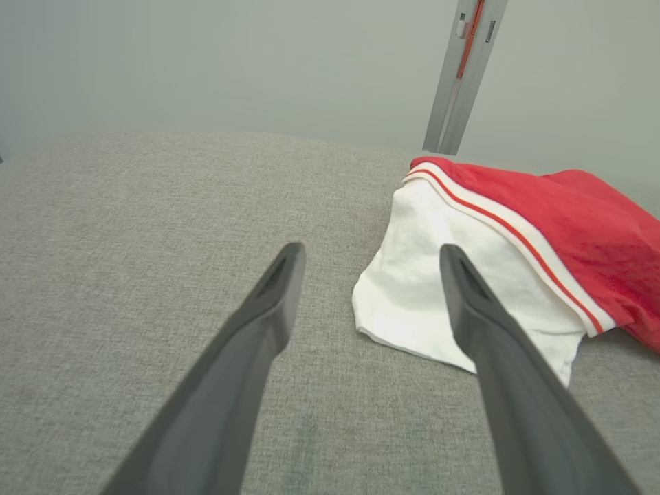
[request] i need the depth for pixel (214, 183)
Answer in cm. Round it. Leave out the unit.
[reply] 30
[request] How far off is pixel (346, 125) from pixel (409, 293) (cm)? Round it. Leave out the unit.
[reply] 57
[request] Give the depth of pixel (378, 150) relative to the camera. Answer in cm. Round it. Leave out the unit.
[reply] 40
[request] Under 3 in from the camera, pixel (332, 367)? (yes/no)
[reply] No
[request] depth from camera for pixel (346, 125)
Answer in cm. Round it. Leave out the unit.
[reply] 69
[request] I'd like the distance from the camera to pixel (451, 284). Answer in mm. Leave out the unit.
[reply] 89
